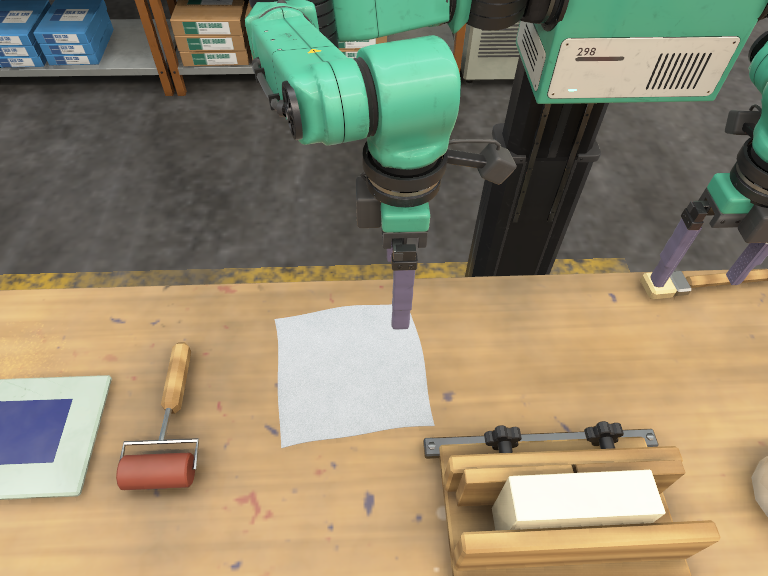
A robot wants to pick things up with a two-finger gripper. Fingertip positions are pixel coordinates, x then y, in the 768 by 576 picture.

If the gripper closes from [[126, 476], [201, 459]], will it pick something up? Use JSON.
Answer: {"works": false, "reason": "off_balance"}

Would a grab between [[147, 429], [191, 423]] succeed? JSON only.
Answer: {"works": true}

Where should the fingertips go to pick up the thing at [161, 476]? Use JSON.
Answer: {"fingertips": [[155, 416], [189, 414]]}

